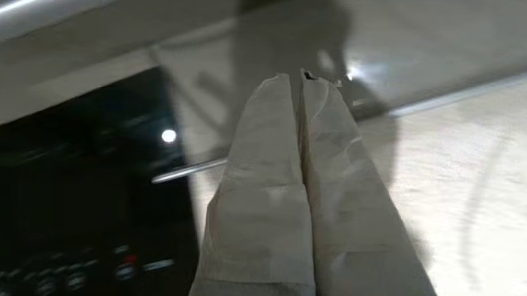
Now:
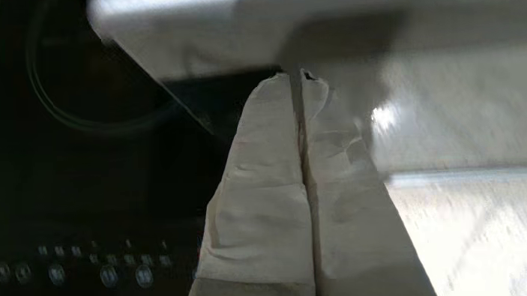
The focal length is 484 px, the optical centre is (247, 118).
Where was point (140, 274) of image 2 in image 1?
[74, 275]
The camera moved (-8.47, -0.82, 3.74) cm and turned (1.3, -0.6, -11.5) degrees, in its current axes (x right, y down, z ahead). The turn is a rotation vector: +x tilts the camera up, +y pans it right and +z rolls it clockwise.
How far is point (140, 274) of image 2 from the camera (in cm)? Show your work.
In image 1: (74, 275)
Lens distortion: small
With the camera's turn undone = (74, 275) rotated by (-1.3, 0.6, 11.5) degrees = (50, 249)
Parallax in x = 50 − 140 = -90 px
Pixels from centre = 50 − 247 = -197 px
Depth = (focal length × move right − pixels from centre × move ahead) / parallax = (484 × (-8.47) − (-197) × 3.74) / (-90) = (-4099.48 − (-736.78)) / (-90) = -3362.7 / (-90) = 37.4 cm
